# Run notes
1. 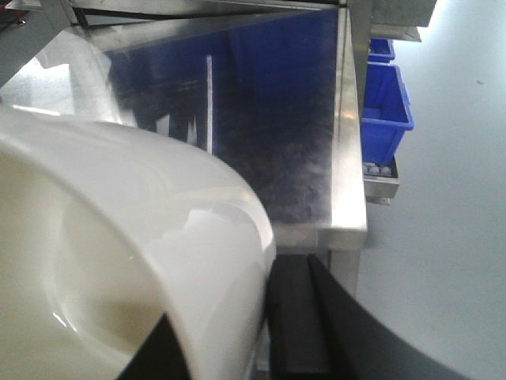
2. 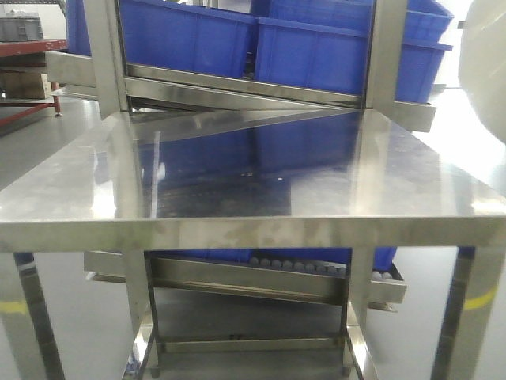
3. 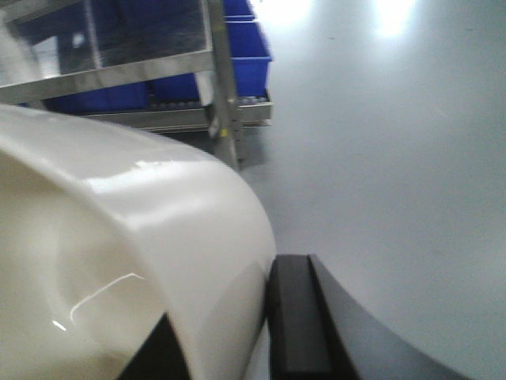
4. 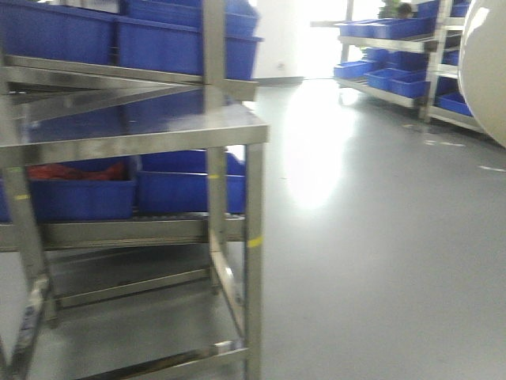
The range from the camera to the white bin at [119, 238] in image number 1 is 6.9 cm.
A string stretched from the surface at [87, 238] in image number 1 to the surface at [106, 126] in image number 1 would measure 6.6 cm.
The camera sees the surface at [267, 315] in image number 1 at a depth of 9.8 cm.
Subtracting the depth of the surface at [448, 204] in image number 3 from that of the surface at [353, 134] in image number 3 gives 21.5 cm.
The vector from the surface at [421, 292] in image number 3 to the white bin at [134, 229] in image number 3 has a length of 127.6 cm.
